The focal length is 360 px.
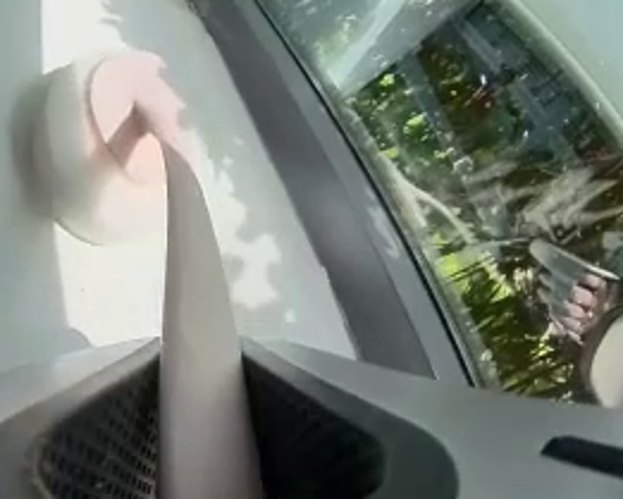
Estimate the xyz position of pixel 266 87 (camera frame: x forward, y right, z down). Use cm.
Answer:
(33.2, -4.0, -16.0)

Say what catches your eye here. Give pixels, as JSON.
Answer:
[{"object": "handle", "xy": [211, 493]}]

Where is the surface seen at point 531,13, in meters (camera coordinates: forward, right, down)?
(0.432, 0.332, -0.307)

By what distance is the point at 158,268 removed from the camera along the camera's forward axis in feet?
0.611

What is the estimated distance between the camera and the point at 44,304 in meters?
0.129

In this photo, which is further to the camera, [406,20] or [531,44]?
[406,20]

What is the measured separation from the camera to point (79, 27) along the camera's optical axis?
0.203 m

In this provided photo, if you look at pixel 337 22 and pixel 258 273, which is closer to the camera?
pixel 258 273

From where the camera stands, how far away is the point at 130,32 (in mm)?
250

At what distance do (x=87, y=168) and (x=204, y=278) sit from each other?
7.4 cm

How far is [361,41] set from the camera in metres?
0.574

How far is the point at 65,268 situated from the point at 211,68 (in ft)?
0.908

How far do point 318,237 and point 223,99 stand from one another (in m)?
0.162

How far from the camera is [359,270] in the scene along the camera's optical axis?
298mm

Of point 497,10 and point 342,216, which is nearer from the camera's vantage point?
point 342,216

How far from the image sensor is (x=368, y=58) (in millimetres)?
613

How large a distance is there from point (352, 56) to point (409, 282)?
46.3 centimetres

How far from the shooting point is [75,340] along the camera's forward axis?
135 mm
